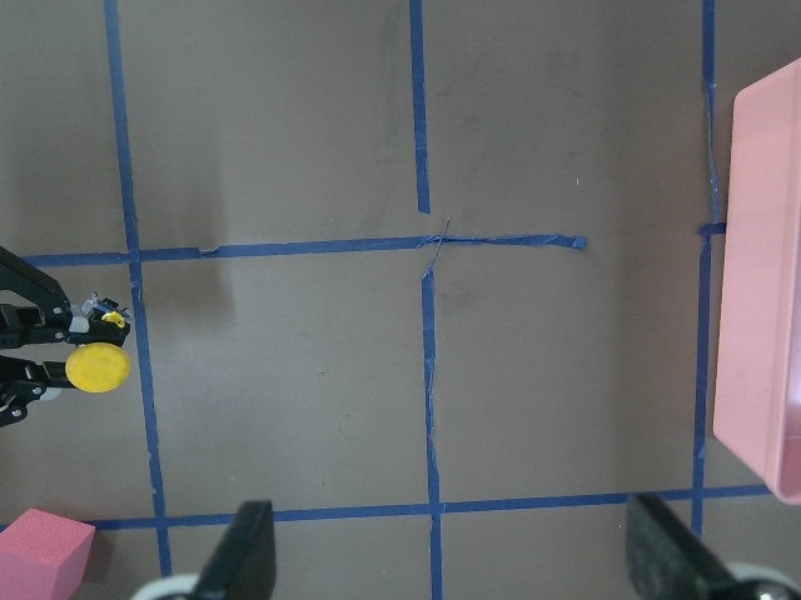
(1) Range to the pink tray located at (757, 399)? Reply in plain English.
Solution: About 43.8 centimetres from the camera.
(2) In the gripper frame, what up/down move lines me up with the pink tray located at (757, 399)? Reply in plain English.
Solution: Go 4.5 centimetres down.
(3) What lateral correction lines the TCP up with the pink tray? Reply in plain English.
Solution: Estimate: 25.4 centimetres to the right.
